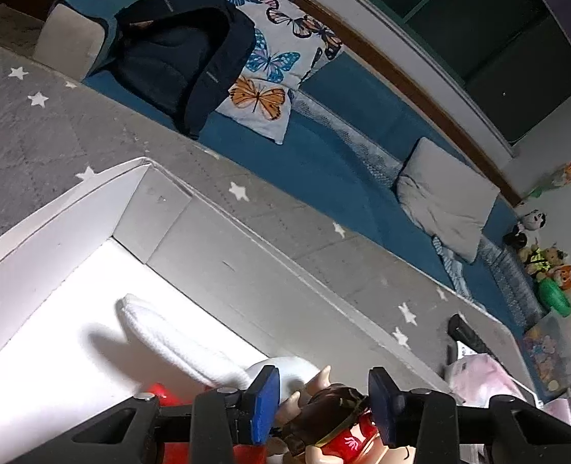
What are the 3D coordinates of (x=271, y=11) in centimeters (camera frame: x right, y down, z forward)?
(-7.2, -83.6, 126.2)

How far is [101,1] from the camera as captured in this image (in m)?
0.819

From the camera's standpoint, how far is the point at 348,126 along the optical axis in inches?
67.56

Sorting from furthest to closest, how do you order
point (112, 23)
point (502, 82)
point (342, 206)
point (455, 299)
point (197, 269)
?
1. point (502, 82)
2. point (342, 206)
3. point (112, 23)
4. point (455, 299)
5. point (197, 269)

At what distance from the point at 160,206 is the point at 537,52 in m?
3.030

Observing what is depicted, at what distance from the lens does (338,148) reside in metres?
1.682

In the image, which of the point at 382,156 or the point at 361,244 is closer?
the point at 361,244

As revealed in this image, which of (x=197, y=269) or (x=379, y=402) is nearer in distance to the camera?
(x=379, y=402)

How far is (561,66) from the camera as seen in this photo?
85.50 inches

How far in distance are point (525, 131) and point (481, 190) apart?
1297 millimetres

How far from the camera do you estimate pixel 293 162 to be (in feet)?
4.361

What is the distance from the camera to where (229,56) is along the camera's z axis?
968mm

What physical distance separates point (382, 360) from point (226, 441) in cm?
17.4

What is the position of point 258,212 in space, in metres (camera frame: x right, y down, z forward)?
(-0.026, -0.019, 0.370)

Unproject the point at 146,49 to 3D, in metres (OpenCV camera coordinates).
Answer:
(-0.389, -0.510, 0.912)

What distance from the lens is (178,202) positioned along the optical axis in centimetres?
20.4

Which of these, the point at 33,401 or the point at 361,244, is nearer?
the point at 33,401

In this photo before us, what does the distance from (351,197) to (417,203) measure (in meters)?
0.510

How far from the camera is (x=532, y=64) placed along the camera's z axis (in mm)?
2206

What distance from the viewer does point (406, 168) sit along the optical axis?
72.24 inches

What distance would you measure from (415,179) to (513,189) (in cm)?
119.7

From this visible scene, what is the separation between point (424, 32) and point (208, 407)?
2.689 m

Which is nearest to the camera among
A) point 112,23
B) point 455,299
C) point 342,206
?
point 455,299
